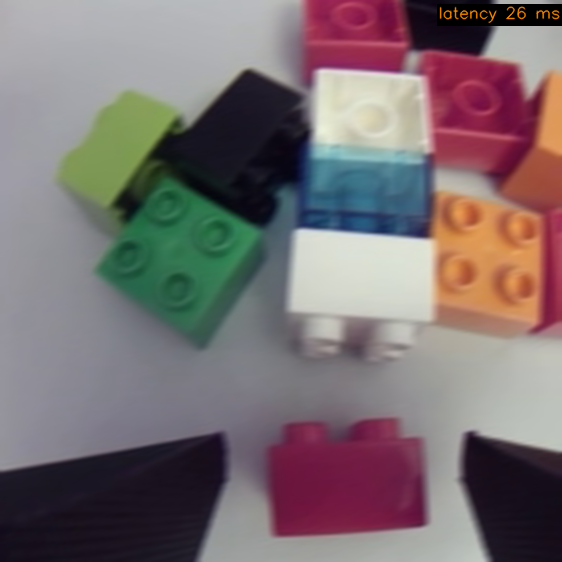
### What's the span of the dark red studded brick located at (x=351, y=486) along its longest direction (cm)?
3.1 cm end to end.

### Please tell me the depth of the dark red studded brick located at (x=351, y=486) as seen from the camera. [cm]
Looks like 9.9 cm.

